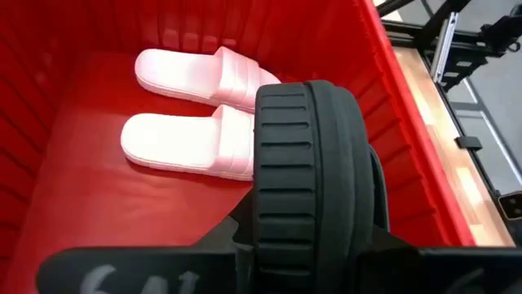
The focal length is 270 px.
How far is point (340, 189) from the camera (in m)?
0.060
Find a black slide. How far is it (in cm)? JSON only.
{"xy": [312, 162], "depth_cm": 6.3}
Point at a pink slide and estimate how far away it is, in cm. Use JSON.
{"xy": [220, 78], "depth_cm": 41.8}
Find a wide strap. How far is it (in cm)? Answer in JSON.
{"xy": [234, 158], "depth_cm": 36.4}
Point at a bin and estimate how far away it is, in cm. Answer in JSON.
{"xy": [73, 41], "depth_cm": 39.5}
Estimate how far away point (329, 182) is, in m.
0.061
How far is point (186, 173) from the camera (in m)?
0.387
